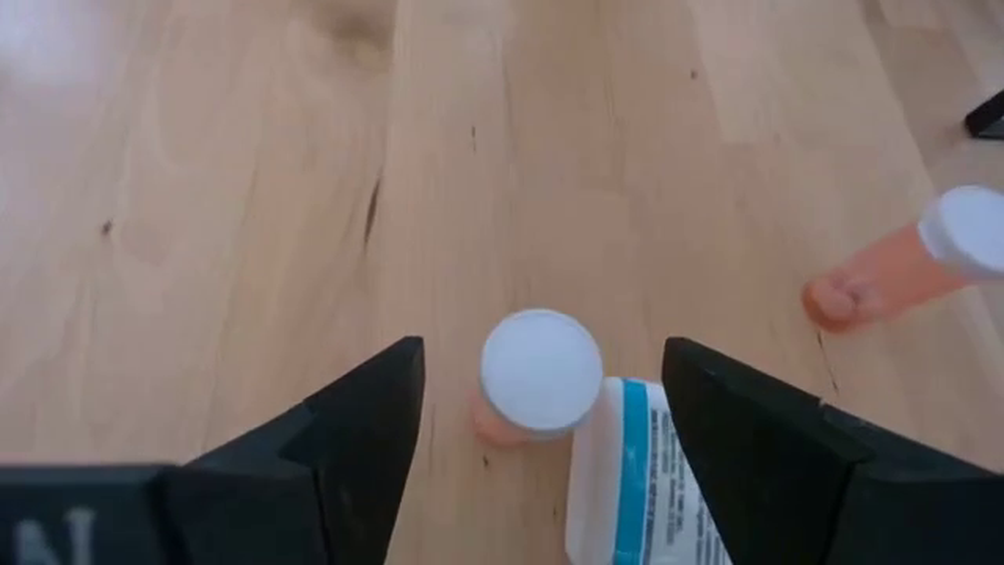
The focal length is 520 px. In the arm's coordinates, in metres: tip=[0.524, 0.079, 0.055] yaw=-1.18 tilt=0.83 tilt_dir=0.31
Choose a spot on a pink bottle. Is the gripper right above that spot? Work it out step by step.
Pink bottle: pixel (538, 375)
Spot straight below the gripper: (547, 369)
Offset right in the image ≈ -0.002 m
Offset up in the image ≈ -0.002 m
Image right, in the arm's axes = (cos(yaw), sin(yaw)) = (cos(-1.18), sin(-1.18)) = (0.381, -0.925)
Image up, in the arm's axes = (-sin(yaw), cos(yaw)) = (0.925, 0.381)
Move = offset right · image right + offset up · image up = -0.002 · (0.381, -0.925) + (-0.002) · (0.925, 0.381) = (-0.003, 0.001) m
Goal = tip + move = (0.524, 0.079) + (-0.003, 0.001) = (0.521, 0.080) m
Distance to move = √((-0.003)² + 0.001²) = 0.003 m
Lined up (within 0.02 m)? 0.003 < 0.02, so yes
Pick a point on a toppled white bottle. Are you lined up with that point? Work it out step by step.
Toppled white bottle: pixel (640, 479)
Spot straight below the gripper: (547, 369)
Offset right in the image ≈ 0.025 m
Offset up in the image ≈ -0.020 m
Image right, in the arm's axes = (cos(yaw), sin(yaw)) = (cos(-1.18), sin(-1.18)) = (0.381, -0.925)
Image up, in the arm's axes = (-sin(yaw), cos(yaw)) = (0.925, 0.381)
Move = offset right · image right + offset up · image up = 0.025 · (0.381, -0.925) + (-0.020) · (0.925, 0.381) = (-0.009, -0.031) m
Goal = tip + move = (0.524, 0.079) + (-0.009, -0.031) = (0.515, 0.048) m
Distance to move = √((-0.009)² + (-0.031)²) = 0.032 m
Lined up (within 0.02 m)? 0.032 ≥ 0.02, so no
